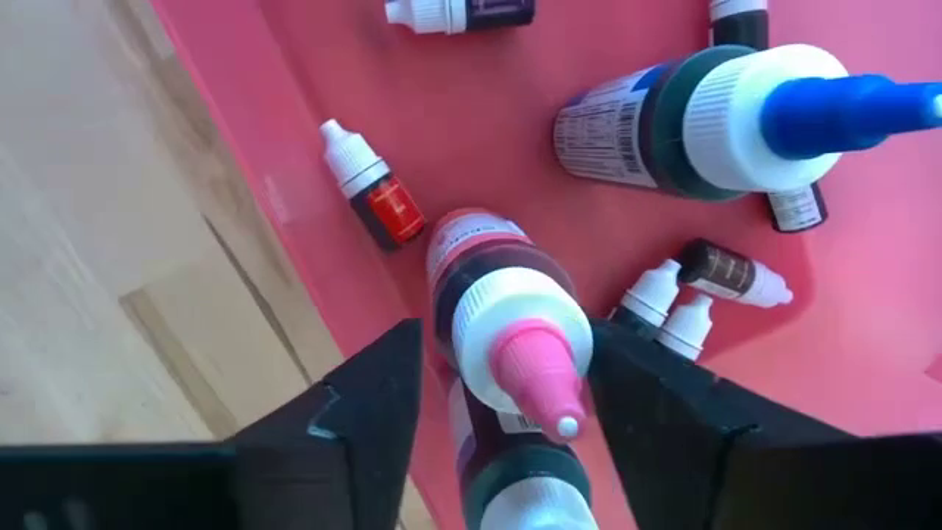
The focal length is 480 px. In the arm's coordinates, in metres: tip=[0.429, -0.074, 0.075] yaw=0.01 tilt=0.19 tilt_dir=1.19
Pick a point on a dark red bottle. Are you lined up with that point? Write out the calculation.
Dark red bottle: at (493, 265)
Going straight down, the gripper lands at: (516, 347)
Offset right in the picture ≈ -0.006 m
Offset up in the picture ≈ 0.019 m
Picture right, in the arm's axes = (cos(yaw), sin(yaw)) = (cos(0.01), sin(0.01)) = (1.000, 0.010)
Picture up, in the arm's axes = (-sin(yaw), cos(yaw)) = (-0.010, 1.000)
Move = offset right × picture right + offset up × picture up = -0.006 × (1.000, 0.010) + 0.019 × (-0.010, 1.000) = (-0.006, 0.019) m
Goal = tip + move = (0.429, -0.074) + (-0.006, 0.019) = (0.423, -0.055) m
Length of the move = √((-0.006)² + 0.019²) = 0.01992 m
Lined up (within 0.02 m)? 0.01992 < 0.02, so yes
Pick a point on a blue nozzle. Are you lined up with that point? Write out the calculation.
Blue nozzle: at (827, 117)
Going straight down, the gripper lands at: (516, 347)
Offset right in the picture ≈ 0.044 m
Offset up in the picture ≈ 0.048 m
Picture right, in the arm's axes = (cos(yaw), sin(yaw)) = (cos(0.01), sin(0.01)) = (1.000, 0.010)
Picture up, in the arm's axes = (-sin(yaw), cos(yaw)) = (-0.010, 1.000)
Move = offset right × picture right + offset up × picture up = 0.044 × (1.000, 0.010) + 0.048 × (-0.010, 1.000) = (0.044, 0.048) m
Goal = tip + move = (0.429, -0.074) + (0.044, 0.048) = (0.473, -0.026) m
Length of the move = √(0.044² + 0.048²) = 0.065 m
Lined up (within 0.02 m)? 0.065 ≥ 0.02, so no
